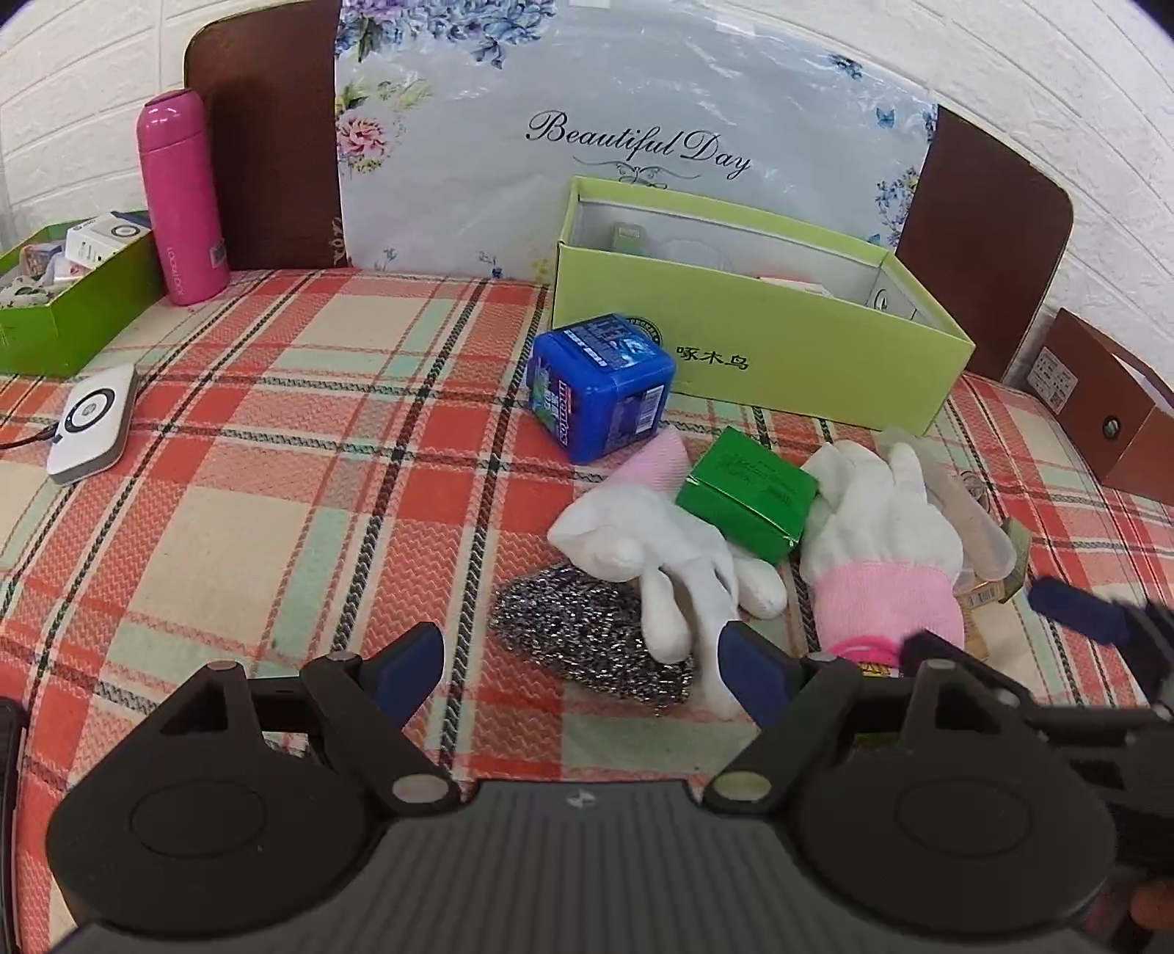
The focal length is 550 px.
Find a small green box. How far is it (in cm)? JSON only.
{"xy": [748, 495], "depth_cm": 25.0}
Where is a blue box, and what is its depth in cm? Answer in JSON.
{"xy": [600, 386], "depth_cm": 25.2}
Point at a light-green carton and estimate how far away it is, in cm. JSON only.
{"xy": [756, 323], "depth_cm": 29.4}
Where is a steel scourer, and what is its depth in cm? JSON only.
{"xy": [587, 635], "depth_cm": 19.0}
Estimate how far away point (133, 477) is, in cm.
23.3
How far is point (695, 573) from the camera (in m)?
0.202
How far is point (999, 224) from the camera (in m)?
0.354
